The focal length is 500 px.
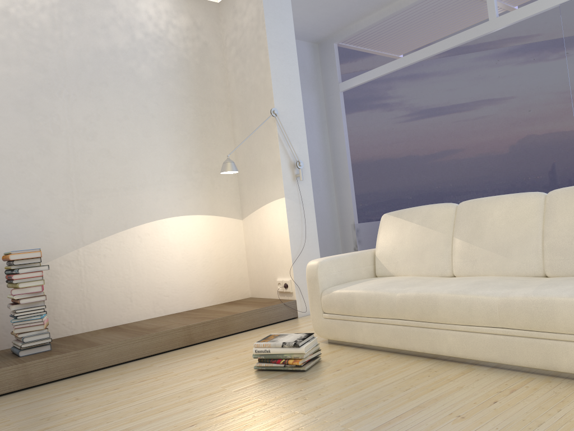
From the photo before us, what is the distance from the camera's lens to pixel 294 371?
278 cm

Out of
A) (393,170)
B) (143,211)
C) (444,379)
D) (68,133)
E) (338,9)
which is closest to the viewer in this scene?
(444,379)

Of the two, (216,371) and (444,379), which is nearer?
(444,379)

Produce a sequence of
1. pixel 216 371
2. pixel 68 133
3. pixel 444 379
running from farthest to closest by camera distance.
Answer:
1. pixel 68 133
2. pixel 216 371
3. pixel 444 379

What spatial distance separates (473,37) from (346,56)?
5711 mm

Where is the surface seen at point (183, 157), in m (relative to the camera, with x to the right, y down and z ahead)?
(-0.97, -0.54, 4.67)

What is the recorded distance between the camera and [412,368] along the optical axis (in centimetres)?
259

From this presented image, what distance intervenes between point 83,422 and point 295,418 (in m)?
1.03

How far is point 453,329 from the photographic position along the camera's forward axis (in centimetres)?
260

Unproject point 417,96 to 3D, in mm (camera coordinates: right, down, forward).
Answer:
(2756, -2508, 10466)

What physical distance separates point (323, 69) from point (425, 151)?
3.78 m

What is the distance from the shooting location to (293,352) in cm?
279

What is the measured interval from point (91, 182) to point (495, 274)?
3143 mm

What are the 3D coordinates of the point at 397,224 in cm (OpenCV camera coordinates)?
(80, 6, 363)

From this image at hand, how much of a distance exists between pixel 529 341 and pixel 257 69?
133 inches

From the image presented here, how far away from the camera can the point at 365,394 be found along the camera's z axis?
7.49 feet

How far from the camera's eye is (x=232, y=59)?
16.3ft

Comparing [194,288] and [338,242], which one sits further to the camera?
[338,242]

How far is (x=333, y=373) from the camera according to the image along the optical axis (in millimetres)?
2670

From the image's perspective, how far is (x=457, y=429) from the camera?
1.81 metres

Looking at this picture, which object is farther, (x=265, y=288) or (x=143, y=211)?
(x=265, y=288)

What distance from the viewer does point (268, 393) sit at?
2.47 m

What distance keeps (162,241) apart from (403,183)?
708 centimetres
